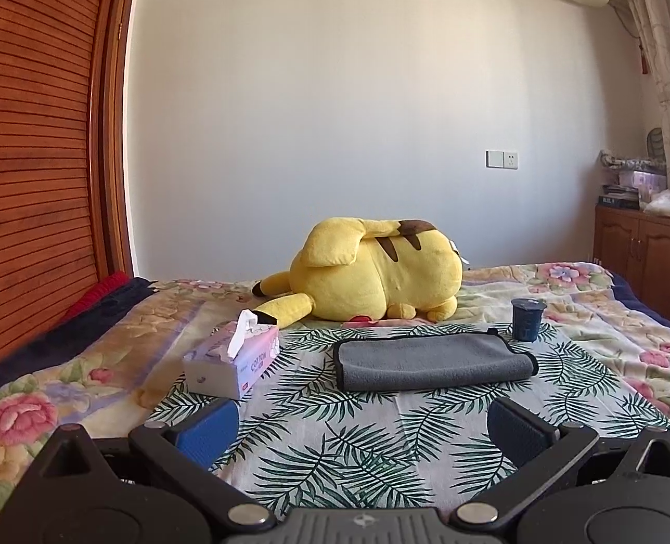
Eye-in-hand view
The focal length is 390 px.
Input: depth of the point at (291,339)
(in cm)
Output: The distance between the lens and the point at (291,339) is 64.7 cm.
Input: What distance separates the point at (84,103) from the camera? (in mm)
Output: The z-distance from the camera to the point at (84,103) is 726 mm.
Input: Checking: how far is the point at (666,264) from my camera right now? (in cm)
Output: The point at (666,264) lies at roughly 112.7 cm from the camera.
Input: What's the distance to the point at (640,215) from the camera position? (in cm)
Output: From where the picture was taken, the point at (640,215) is about 128.0 cm away.
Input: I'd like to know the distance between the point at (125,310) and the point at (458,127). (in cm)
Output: A straight line from the point at (125,310) to the point at (458,127) would be 151.7 cm long.
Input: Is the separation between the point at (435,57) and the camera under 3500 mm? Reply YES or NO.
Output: YES
